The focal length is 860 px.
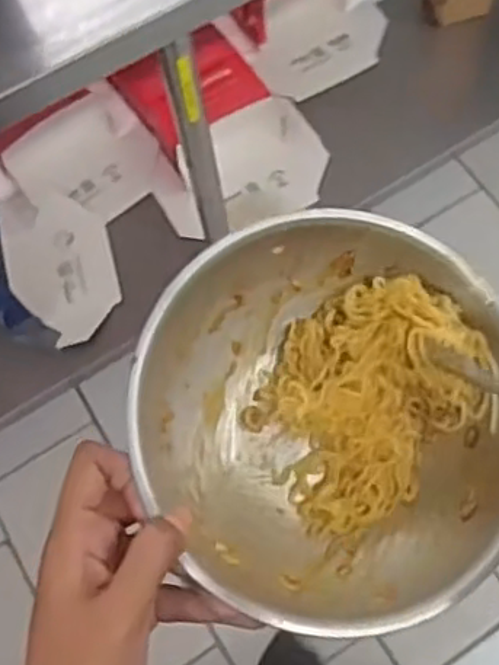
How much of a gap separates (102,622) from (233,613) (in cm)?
6.5

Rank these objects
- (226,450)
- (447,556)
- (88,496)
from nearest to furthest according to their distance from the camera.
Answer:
(88,496) < (447,556) < (226,450)

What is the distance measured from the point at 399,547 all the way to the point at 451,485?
0.043 metres

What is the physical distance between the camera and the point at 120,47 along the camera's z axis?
2.474ft

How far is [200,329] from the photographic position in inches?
17.59

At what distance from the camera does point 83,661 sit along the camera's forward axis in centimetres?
34.1

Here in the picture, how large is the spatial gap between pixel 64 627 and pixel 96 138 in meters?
1.215

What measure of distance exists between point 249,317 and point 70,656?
0.661 ft

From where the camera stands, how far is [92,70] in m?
0.769

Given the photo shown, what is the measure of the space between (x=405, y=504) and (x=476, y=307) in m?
0.113

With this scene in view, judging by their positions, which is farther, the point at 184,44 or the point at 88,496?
the point at 184,44

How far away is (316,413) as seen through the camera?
0.458 metres

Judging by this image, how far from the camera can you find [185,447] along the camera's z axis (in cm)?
44.8

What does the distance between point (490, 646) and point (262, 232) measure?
3.658 feet

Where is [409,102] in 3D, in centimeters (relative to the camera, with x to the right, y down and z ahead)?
(31.0, -44.6, 161.9)

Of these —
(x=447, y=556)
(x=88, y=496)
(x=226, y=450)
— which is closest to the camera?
(x=88, y=496)

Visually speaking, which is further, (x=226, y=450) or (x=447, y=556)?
(x=226, y=450)

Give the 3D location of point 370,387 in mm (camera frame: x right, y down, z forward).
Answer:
(64, 28, 451)

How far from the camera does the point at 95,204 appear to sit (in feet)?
4.915

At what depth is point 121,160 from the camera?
4.859 ft

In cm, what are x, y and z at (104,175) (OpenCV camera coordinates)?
(-25.3, -27.5, 148.6)

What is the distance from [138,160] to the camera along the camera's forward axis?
1.483 metres

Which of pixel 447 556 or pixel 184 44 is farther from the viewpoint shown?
pixel 184 44
